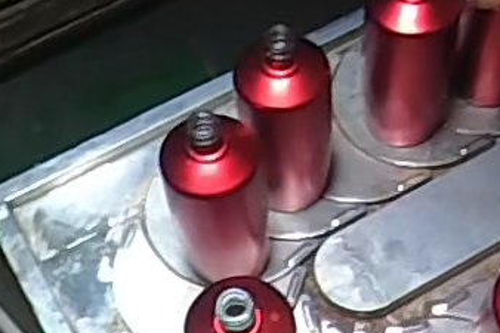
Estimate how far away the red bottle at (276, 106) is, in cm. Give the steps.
Edge pixels: (273, 25), (307, 208)
Real size: about 16.3 cm
Size in pixels = sqrt((307 - 273)^2 + (208 - 25)^2) = 186 px
Focal length: about 850 px
Depth = focal length * real size / size in pixels = 850 * 16.3 / 186 = 74.5 cm
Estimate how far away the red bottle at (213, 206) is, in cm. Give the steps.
Edge pixels: (201, 110), (231, 277)
Real size: about 14.3 cm
Size in pixels = sqrt((231 - 201)^2 + (277 - 110)^2) = 170 px
Depth = focal length * real size / size in pixels = 850 * 14.3 / 170 = 71.5 cm
